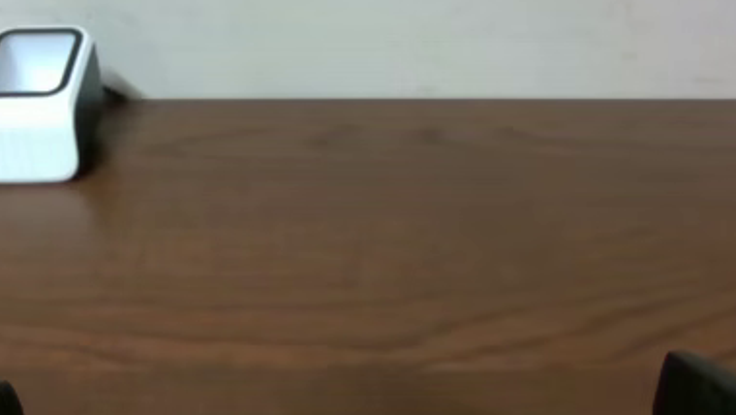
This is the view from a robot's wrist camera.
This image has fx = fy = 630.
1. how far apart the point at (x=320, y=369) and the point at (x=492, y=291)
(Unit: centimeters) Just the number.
11.7
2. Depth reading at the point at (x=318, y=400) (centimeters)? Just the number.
30.4
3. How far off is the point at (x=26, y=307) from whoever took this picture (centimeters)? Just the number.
34.7
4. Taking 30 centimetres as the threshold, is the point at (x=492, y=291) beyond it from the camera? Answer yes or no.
yes
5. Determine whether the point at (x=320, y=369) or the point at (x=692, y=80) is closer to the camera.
point at (x=320, y=369)
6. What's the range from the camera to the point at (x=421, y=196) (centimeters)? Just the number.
46.4
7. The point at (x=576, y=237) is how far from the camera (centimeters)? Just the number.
42.8
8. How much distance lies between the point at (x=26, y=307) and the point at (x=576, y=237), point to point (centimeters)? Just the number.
34.5
